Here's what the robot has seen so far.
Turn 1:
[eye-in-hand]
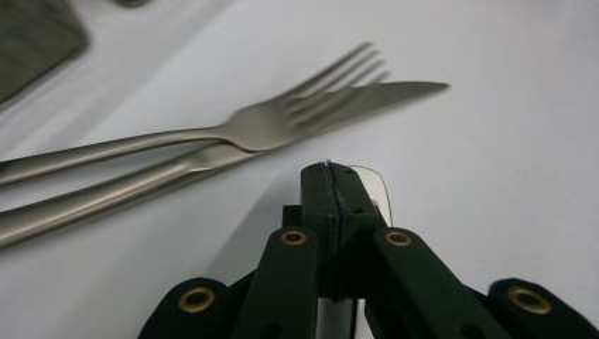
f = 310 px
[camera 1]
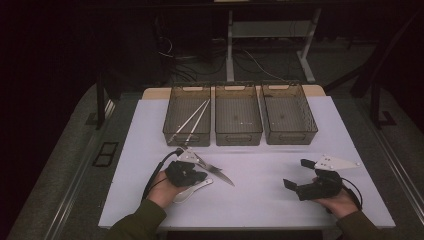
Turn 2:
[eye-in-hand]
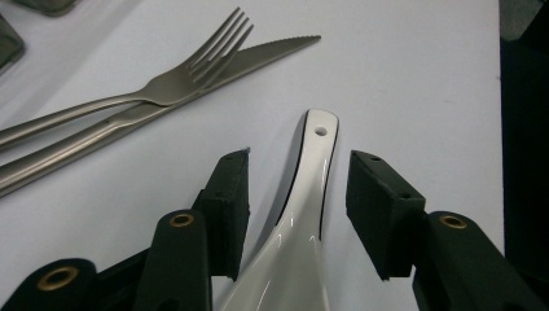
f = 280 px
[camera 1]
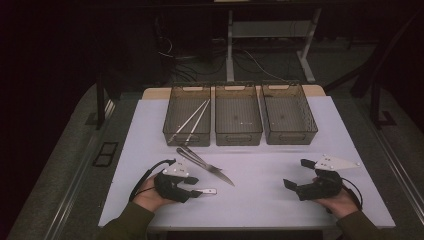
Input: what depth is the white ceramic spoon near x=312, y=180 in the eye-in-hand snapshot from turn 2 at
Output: 12.7 cm
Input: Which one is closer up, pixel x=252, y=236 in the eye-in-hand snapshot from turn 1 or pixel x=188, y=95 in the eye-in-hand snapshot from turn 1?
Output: pixel x=252, y=236 in the eye-in-hand snapshot from turn 1
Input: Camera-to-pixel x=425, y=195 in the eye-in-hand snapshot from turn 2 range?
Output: 13.2 cm
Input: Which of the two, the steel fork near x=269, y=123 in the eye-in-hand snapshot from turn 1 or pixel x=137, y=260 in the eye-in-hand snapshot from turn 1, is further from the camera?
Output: the steel fork near x=269, y=123 in the eye-in-hand snapshot from turn 1
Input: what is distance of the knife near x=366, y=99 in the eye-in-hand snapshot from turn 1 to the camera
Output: 13.7 cm
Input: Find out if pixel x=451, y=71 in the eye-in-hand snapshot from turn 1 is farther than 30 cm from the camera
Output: no
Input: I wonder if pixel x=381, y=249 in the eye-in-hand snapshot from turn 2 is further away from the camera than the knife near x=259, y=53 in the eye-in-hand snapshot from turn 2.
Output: no
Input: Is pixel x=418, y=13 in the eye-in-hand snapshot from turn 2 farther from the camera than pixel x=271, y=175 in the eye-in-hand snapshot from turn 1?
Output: yes
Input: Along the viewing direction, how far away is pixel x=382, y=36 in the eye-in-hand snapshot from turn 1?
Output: 15.7 cm
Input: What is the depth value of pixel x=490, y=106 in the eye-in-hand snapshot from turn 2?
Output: 16.1 cm
